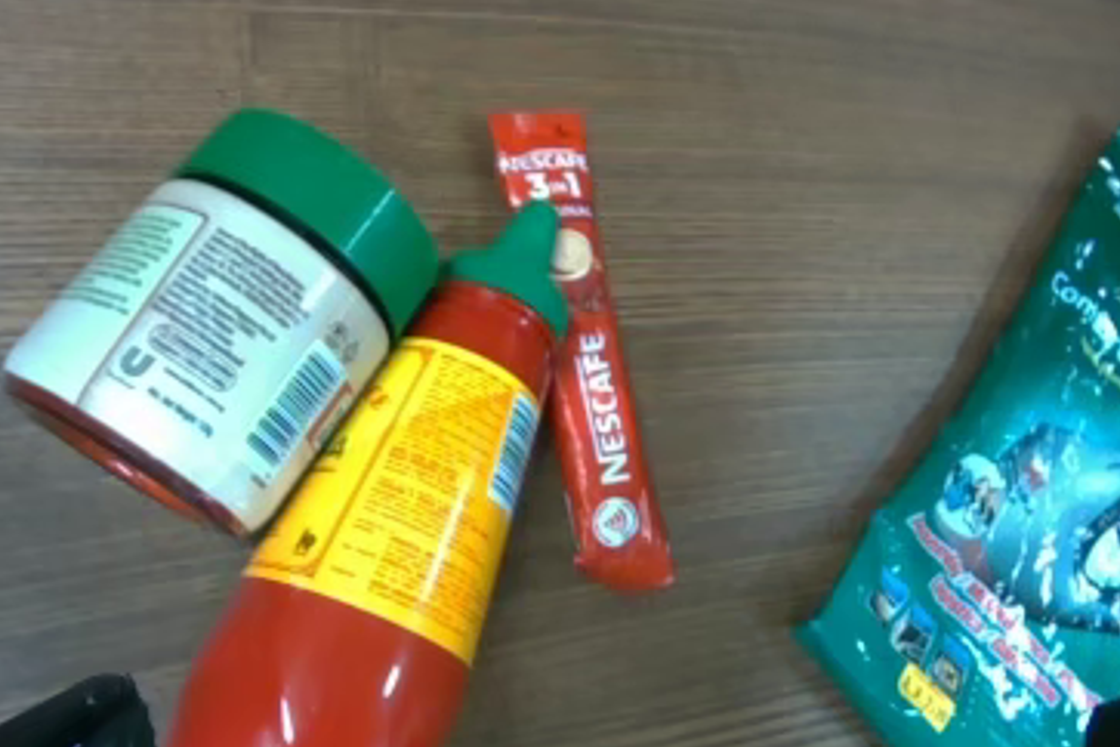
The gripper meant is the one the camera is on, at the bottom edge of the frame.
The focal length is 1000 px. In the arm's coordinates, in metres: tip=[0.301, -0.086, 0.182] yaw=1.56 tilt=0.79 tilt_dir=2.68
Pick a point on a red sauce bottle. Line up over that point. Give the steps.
Red sauce bottle: at (322, 692)
Where the gripper would land: (377, 667)
Gap right in the picture ≈ -0.011 m
Gap up in the picture ≈ -0.005 m
Picture right, in the arm's axes = (cos(yaw), sin(yaw)) = (cos(1.56), sin(1.56)) = (0.011, 1.000)
Picture up, in the arm's axes = (-sin(yaw), cos(yaw)) = (-1.000, 0.011)
Move = gap right × picture right + gap up × picture up = -0.011 × (0.011, 1.000) + (-0.005) × (-1.000, 0.011) = (0.005, -0.011) m
Goal = tip + move = (0.301, -0.086) + (0.005, -0.011) = (0.306, -0.097) m
Length of the move = √(0.005² + (-0.011)²) = 0.012 m
Lined up to begin with (within 0.02 m)? 0.012 < 0.02, so yes
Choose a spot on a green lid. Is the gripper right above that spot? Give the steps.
Green lid: at (269, 155)
Where the gripper would land: (377, 667)
Gap right in the picture ≈ -0.032 m
Gap up in the picture ≈ 0.112 m
Picture right, in the arm's axes = (cos(yaw), sin(yaw)) = (cos(1.56), sin(1.56)) = (0.011, 1.000)
Picture up, in the arm's axes = (-sin(yaw), cos(yaw)) = (-1.000, 0.011)
Move = gap right × picture right + gap up × picture up = -0.032 × (0.011, 1.000) + 0.112 × (-1.000, 0.011) = (-0.112, -0.031) m
Goal = tip + move = (0.301, -0.086) + (-0.112, -0.031) = (0.189, -0.117) m
Length of the move = √((-0.112)² + (-0.031)²) = 0.116 m
Lined up (within 0.02 m)? 0.116 ≥ 0.02, so no
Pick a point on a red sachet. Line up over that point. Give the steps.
Red sachet: at (535, 137)
Where the gripper would land: (377, 667)
Gap right in the picture ≈ 0.047 m
Gap up in the picture ≈ 0.159 m
Picture right, in the arm's axes = (cos(yaw), sin(yaw)) = (cos(1.56), sin(1.56)) = (0.011, 1.000)
Picture up, in the arm's axes = (-sin(yaw), cos(yaw)) = (-1.000, 0.011)
Move = gap right × picture right + gap up × picture up = 0.047 × (0.011, 1.000) + 0.159 × (-1.000, 0.011) = (-0.158, 0.049) m
Goal = tip + move = (0.301, -0.086) + (-0.158, 0.049) = (0.143, -0.037) m
Length of the move = √((-0.158)² + 0.049²) = 0.165 m
Lined up to begin with (within 0.02 m)? 0.165 ≥ 0.02, so no
